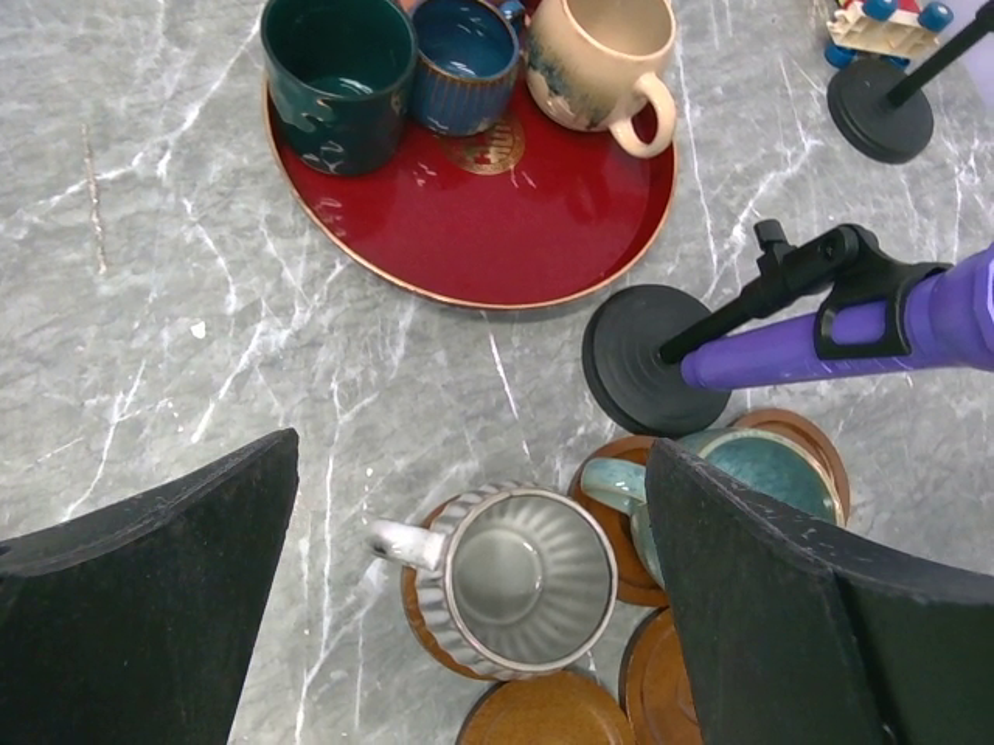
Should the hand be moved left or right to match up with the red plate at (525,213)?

Right

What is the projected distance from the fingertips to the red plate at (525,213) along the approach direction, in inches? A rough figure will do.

12 in

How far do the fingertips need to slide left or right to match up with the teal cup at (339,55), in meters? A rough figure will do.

Left: 0.10 m

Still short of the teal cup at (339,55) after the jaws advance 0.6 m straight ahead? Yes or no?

No

